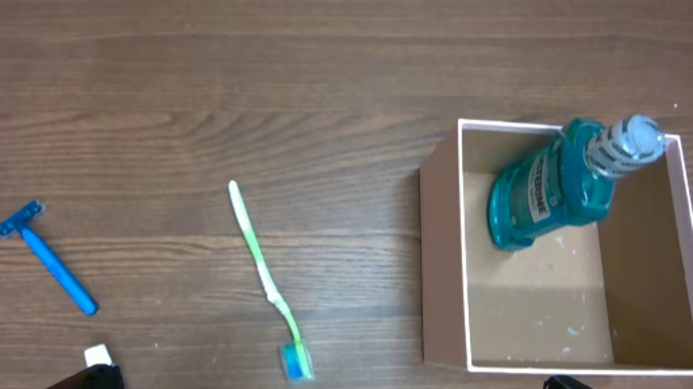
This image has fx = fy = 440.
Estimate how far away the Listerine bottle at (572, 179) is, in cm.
31.3
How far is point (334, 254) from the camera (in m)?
0.405
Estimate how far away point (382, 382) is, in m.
0.383
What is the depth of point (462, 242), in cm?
31.3
